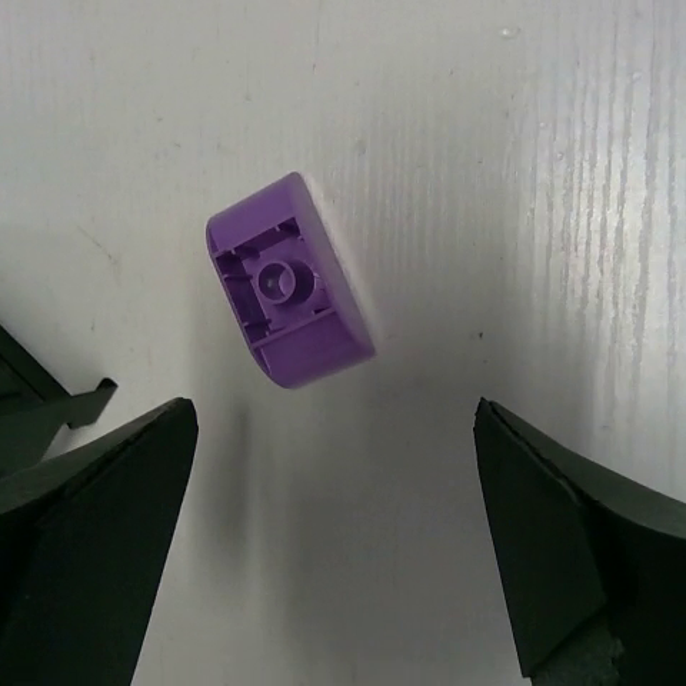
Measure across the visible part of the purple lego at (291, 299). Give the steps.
Actual span ~ 5.8 cm
Endpoints: (248, 198), (323, 374)
Apparent span = sqrt((323 - 248)**2 + (374 - 198)**2) = 191 px
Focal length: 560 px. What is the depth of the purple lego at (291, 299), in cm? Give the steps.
Depth = focal length * actual span / apparent span = 560 * 5.8 / 191 = 17.0 cm
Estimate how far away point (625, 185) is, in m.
0.159
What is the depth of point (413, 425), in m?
0.183
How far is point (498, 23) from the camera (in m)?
0.164
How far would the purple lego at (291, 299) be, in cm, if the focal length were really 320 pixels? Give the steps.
Depth = focal length * actual span / apparent span = 320 * 5.8 / 191 = 9.7 cm
